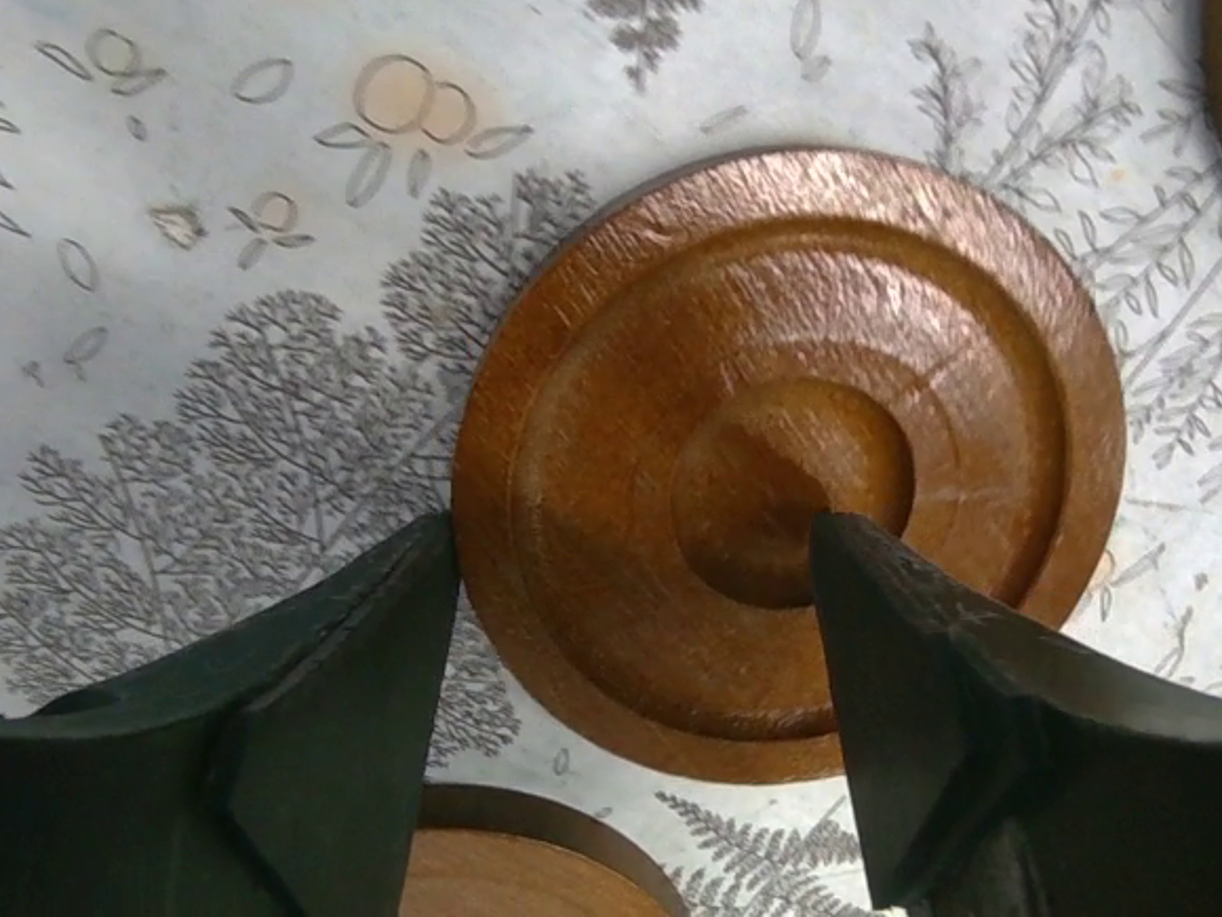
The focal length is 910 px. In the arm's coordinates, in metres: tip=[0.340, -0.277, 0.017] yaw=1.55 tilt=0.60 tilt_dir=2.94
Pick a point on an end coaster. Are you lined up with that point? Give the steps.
End coaster: at (803, 342)
Spot straight below the gripper: (648, 534)
Gap right in the image ≈ 0.024 m
Gap up in the image ≈ 0.032 m
Image right, in the arm's axes = (cos(yaw), sin(yaw)) = (cos(1.55), sin(1.55)) = (0.021, 1.000)
Image up, in the arm's axes = (-sin(yaw), cos(yaw)) = (-1.000, 0.021)
Move = gap right × image right + gap up × image up = 0.024 × (0.021, 1.000) + 0.032 × (-1.000, 0.021) = (-0.031, 0.025) m
Goal = tip + move = (0.340, -0.277) + (-0.031, 0.025) = (0.309, -0.252) m
Length of the move = √((-0.031)² + 0.025²) = 0.040 m
Lined up (within 0.02 m)? 0.040 ≥ 0.02, so no
